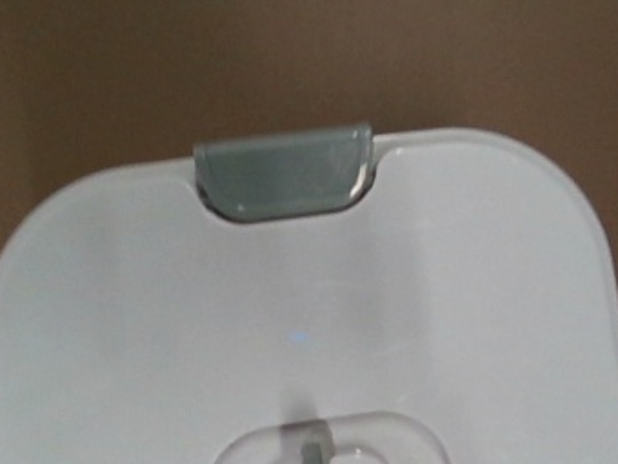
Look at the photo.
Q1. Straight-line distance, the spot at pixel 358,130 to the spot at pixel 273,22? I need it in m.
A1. Estimated: 0.200 m.

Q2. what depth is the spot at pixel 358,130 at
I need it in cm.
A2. Depth: 26.1 cm.

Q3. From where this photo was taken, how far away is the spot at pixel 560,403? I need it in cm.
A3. Close to 24.8 cm.

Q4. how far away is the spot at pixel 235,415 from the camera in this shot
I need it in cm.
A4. Looks like 25.5 cm.

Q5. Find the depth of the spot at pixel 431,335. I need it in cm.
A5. Roughly 25.4 cm from the viewpoint.

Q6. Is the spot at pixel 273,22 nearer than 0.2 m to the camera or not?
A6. no

